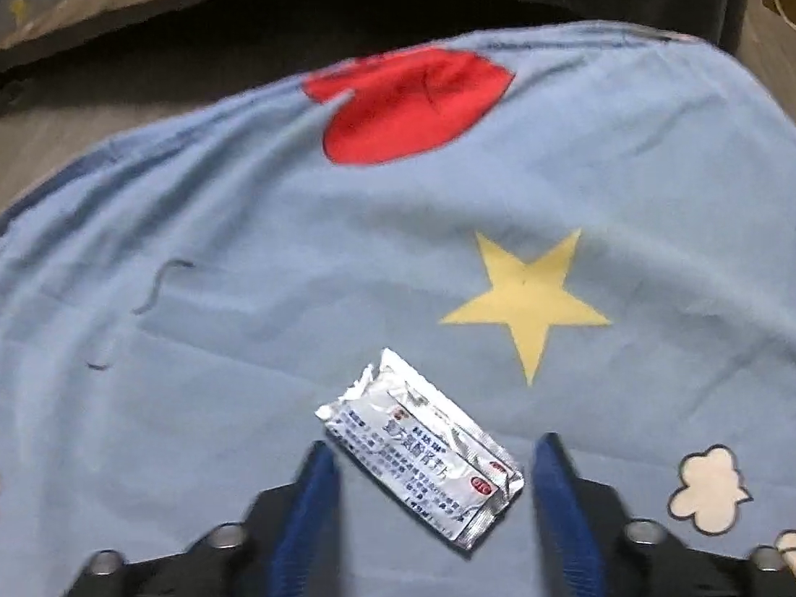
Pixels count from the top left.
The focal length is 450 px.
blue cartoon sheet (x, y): [262, 266]
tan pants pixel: not visible
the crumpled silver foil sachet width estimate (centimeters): 3.2
